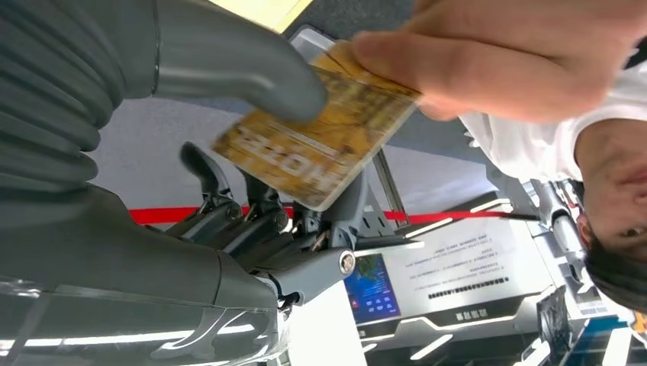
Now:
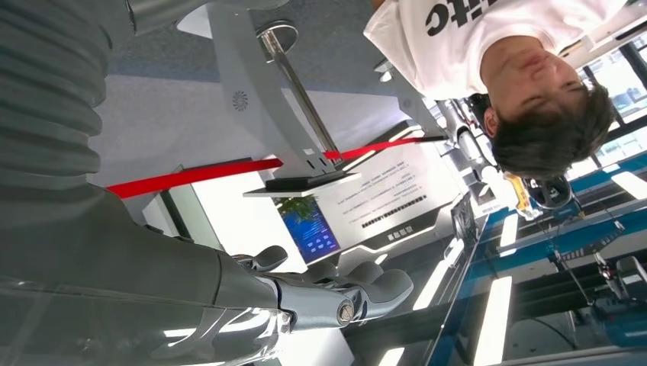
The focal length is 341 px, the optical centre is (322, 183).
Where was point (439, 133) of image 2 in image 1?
[532, 211]
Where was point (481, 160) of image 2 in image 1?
[582, 255]
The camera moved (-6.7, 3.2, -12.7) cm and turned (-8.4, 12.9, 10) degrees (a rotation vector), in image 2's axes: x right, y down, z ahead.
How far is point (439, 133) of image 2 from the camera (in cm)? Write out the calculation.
Match in image 1: (532, 211)
Lens distortion: small
Corrected for the turn = (532, 211) rotated by (8.4, -12.9, -10) degrees = (436, 134)
Disparity in x = 436 - 439 = -3 px, too small to triangulate
Depth by eye ≈ 327.4 cm
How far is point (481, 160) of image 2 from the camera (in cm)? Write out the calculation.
Match in image 1: (582, 255)
Lens distortion: small
Corrected for the turn = (582, 255) rotated by (8.4, -12.9, -10) degrees = (478, 165)
Disparity in y = 165 - 160 = 5 px, too small to triangulate
Depth by eye ≈ 178.3 cm
